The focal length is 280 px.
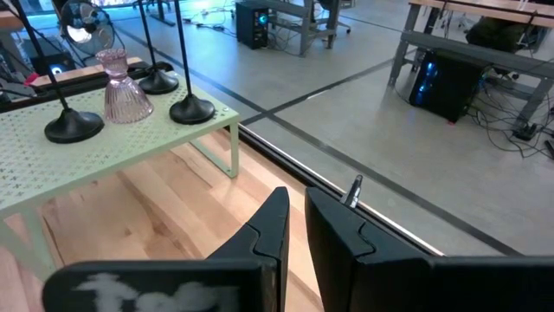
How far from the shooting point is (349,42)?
12.868 ft

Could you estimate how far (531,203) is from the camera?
1.70m

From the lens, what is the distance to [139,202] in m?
0.46

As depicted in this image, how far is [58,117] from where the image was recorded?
1.324 feet

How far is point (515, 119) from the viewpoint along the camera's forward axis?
2512 millimetres

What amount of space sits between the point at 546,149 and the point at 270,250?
298.7cm

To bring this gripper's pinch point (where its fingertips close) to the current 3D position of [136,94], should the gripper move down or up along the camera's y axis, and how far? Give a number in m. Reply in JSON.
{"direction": "up", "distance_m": 0.106}

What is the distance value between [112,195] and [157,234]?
125 mm

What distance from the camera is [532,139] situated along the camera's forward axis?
2.26 m

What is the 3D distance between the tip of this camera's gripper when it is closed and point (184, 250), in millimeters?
344

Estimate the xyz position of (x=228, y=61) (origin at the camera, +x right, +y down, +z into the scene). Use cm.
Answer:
(-52.9, -107.4, 322.2)

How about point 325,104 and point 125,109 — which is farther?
point 325,104

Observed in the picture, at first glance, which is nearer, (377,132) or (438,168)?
(438,168)

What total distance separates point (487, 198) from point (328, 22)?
2.77 m

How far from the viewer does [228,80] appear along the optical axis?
283.2 cm

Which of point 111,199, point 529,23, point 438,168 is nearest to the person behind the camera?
point 111,199

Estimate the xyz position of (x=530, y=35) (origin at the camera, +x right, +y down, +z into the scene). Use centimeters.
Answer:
(233.2, -108.4, 254.3)

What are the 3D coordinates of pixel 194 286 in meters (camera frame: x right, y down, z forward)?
(-0.010, 0.016, 0.033)

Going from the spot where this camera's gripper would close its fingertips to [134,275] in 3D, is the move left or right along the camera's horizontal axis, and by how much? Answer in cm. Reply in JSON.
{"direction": "left", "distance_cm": 2.7}

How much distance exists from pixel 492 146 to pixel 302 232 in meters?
2.39

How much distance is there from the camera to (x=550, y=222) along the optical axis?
158.6 centimetres

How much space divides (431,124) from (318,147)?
42.80 inches

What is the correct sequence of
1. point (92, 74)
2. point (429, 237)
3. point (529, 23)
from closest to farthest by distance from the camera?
1. point (92, 74)
2. point (429, 237)
3. point (529, 23)

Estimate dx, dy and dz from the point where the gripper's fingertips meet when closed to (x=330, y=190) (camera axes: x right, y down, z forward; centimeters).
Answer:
(8.6, 4.3, 38.2)

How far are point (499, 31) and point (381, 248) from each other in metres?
3.16

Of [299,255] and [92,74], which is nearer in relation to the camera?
[299,255]

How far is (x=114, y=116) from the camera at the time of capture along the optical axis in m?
0.40
